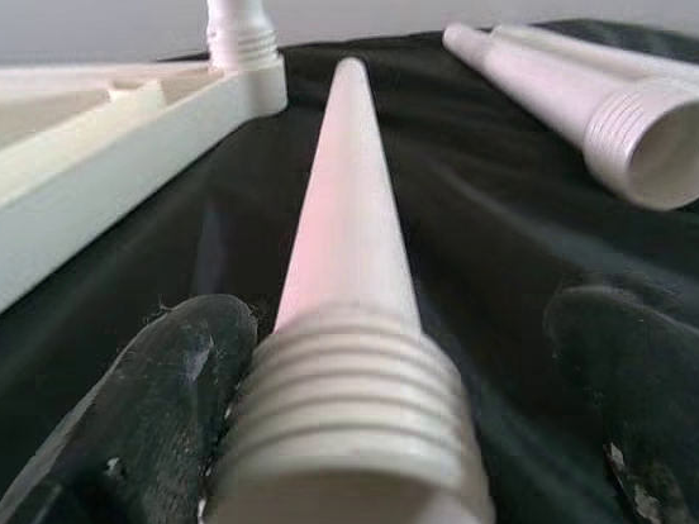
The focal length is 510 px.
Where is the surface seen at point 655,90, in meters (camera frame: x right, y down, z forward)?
(0.101, -0.056, 0.166)

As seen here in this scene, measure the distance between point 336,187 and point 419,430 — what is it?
101 millimetres

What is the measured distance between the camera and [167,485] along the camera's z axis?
6.3 cm

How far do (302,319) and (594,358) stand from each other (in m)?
0.05

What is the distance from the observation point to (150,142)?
0.28 meters

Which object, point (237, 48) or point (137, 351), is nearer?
point (137, 351)

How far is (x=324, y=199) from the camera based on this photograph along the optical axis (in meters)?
0.16

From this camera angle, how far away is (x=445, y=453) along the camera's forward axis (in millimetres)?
72

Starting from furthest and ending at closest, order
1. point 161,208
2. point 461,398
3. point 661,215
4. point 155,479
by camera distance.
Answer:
point 161,208 > point 661,215 > point 461,398 > point 155,479

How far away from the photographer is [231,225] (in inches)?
9.49

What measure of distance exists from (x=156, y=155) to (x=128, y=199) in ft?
0.10

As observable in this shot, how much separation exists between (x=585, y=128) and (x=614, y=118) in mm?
22

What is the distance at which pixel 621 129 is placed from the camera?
168 millimetres

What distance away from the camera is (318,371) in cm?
8.1

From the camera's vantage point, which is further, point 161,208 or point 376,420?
point 161,208

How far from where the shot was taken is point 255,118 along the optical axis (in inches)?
14.59

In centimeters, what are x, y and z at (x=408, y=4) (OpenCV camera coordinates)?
(6.1, -26.5, 52.3)

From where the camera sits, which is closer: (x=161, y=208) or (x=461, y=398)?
(x=461, y=398)

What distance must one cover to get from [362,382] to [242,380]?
0.02 metres

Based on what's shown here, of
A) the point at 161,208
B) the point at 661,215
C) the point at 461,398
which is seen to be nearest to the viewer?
the point at 461,398

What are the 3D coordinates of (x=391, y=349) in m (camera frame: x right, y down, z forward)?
(0.007, 0.014, 0.084)

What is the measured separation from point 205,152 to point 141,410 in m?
0.29

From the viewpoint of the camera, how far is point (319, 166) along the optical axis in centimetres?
18.7
